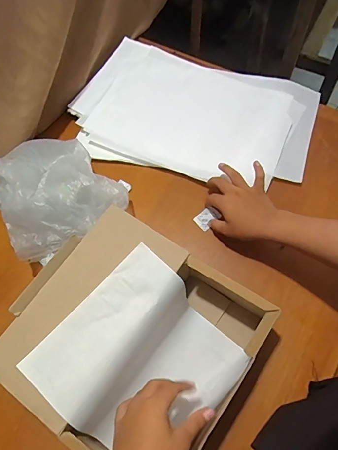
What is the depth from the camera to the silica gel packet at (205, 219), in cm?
59.4
